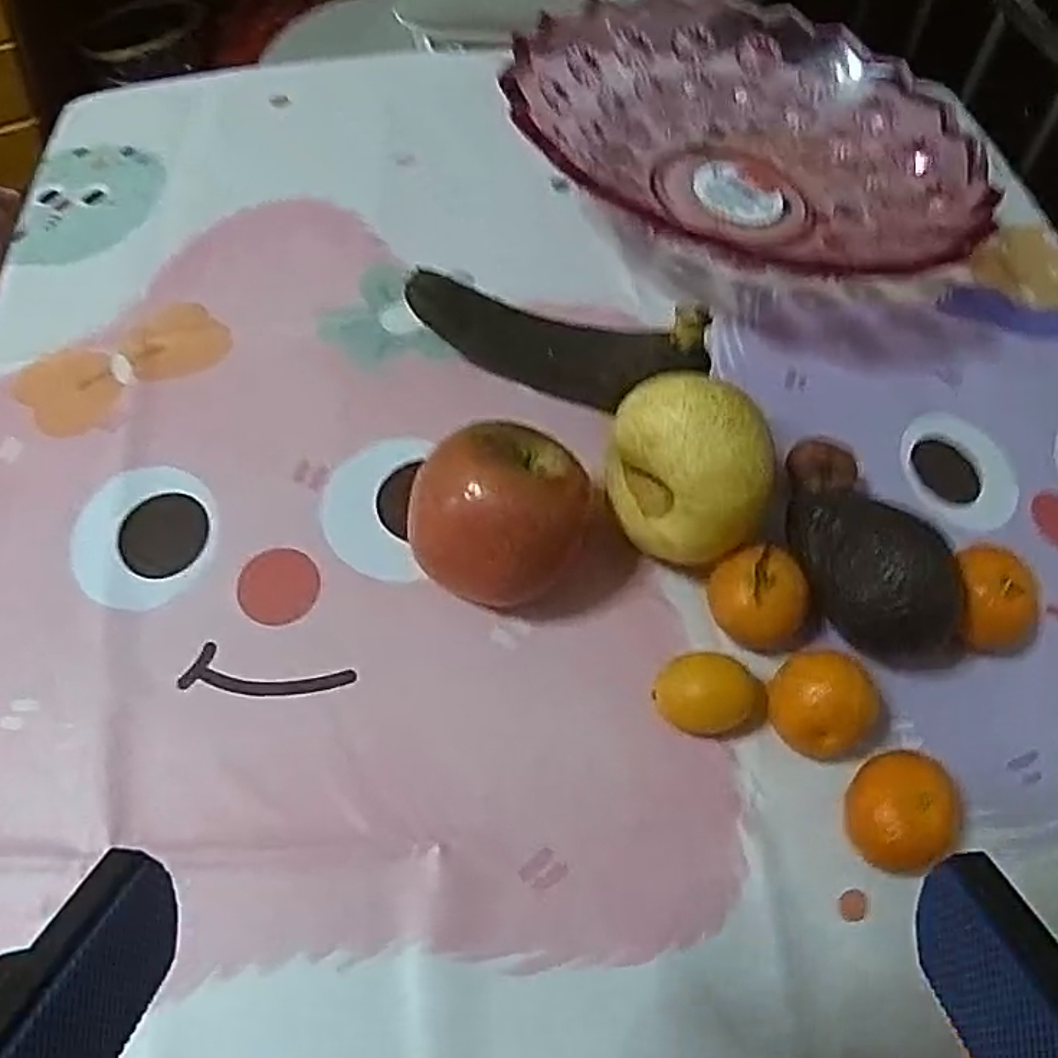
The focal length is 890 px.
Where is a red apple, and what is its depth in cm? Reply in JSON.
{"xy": [500, 511], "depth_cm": 30.6}
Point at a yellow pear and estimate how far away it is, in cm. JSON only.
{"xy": [690, 468], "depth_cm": 30.6}
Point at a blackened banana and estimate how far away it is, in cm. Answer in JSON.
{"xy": [543, 338], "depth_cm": 37.1}
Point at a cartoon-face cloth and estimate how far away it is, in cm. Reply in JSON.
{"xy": [313, 729], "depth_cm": 32.2}
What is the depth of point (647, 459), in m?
0.31
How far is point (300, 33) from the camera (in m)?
0.86
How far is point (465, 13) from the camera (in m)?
0.50
